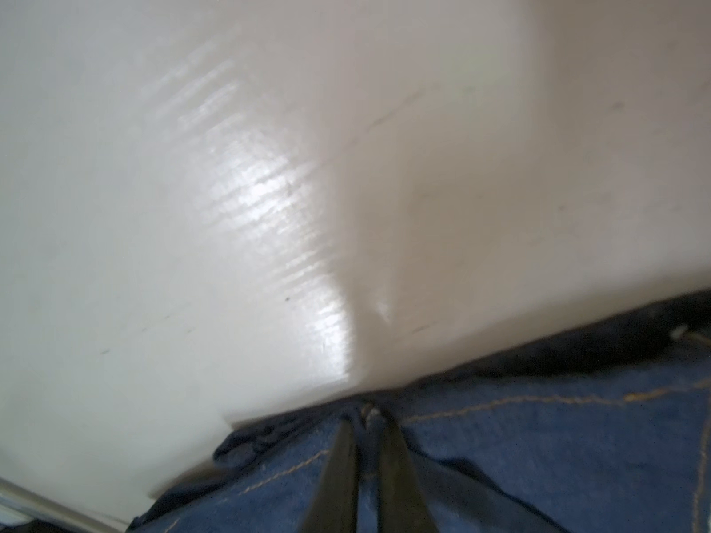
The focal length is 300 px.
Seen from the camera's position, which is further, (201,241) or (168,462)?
(168,462)

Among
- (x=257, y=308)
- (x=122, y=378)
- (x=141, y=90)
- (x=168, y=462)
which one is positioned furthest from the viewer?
(x=168, y=462)

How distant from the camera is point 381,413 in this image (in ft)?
0.303

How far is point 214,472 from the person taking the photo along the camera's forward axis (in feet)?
0.436

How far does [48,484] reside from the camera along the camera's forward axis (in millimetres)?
154

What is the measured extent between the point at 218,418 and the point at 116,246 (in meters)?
0.068

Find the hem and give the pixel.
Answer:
(543,401)

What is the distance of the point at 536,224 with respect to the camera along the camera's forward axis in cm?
6.3

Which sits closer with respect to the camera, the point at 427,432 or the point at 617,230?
the point at 617,230

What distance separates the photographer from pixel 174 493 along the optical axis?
139 millimetres

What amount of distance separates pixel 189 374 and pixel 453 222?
9.3 centimetres

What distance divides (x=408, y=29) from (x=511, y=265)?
0.164 feet

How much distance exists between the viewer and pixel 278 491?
0.119 metres

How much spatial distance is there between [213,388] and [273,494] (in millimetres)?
53

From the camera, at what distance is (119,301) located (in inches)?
3.35

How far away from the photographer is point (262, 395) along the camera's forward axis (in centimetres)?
10.3

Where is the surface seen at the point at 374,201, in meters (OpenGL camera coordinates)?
(0.004, 0.013, -0.064)

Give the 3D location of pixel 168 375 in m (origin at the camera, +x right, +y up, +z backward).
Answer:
(-0.061, -0.033, -0.100)
